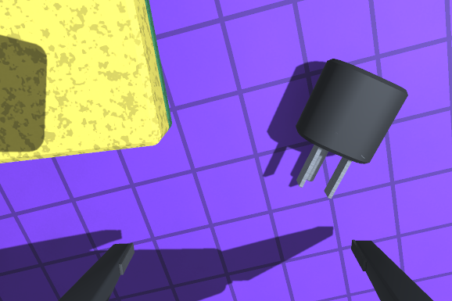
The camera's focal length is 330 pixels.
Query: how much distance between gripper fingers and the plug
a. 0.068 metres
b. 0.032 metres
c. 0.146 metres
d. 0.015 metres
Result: a
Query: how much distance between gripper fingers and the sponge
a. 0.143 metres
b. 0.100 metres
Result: b
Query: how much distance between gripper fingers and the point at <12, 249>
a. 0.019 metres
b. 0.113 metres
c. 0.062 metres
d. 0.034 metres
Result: b
